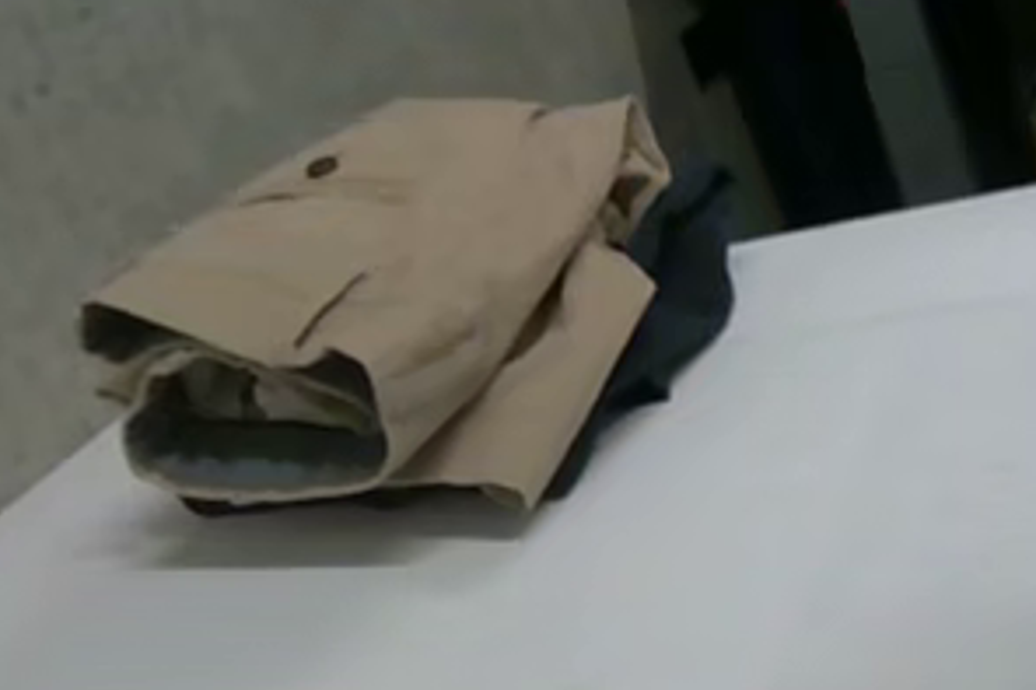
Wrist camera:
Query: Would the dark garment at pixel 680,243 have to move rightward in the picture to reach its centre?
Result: no
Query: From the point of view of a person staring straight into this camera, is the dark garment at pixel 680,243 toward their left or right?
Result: left
